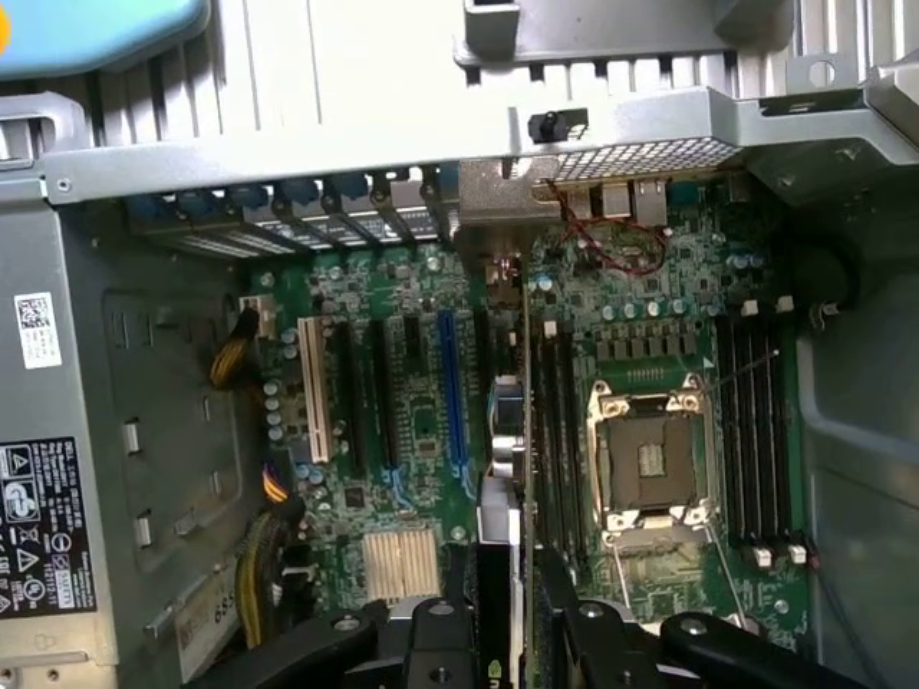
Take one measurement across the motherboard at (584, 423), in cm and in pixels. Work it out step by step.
Actual size ≈ 32.2 cm
Endpoints: (266, 442), (797, 411)
Size in the image = √((797 - 266)² + (442 - 411)²) = 532 px
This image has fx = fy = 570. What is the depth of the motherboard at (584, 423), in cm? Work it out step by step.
Distance from the camera = focal length × actual size / size in the image = 570 × 32.2 / 532 = 34.5 cm
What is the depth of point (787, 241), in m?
0.331
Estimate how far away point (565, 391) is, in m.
0.338
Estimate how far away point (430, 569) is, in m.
0.343
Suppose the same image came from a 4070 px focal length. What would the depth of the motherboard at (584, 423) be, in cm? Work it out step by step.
Distance from the camera = focal length × actual size / size in the image = 4070 × 32.2 / 532 = 246.3 cm
